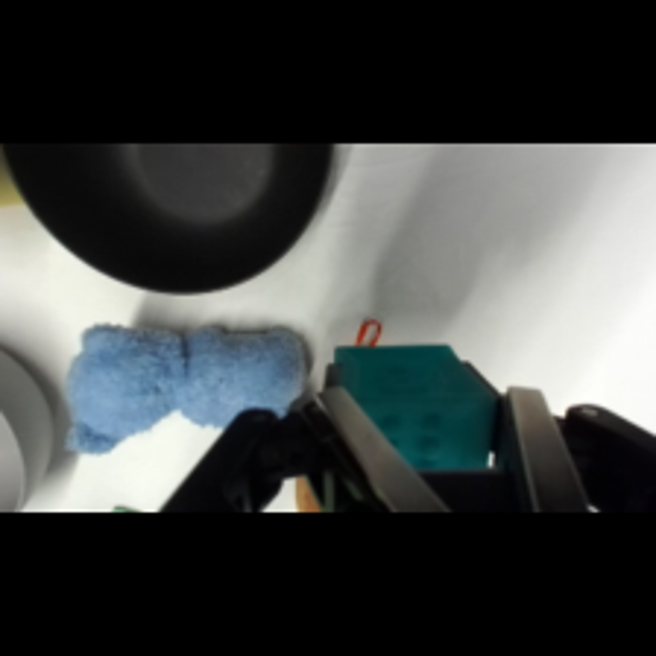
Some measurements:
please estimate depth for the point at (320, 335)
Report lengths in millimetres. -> 270 mm
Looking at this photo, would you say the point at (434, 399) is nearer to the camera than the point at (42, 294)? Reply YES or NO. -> YES
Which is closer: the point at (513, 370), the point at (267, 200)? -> the point at (267, 200)
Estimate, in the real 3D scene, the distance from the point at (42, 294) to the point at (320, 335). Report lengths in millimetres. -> 208 mm
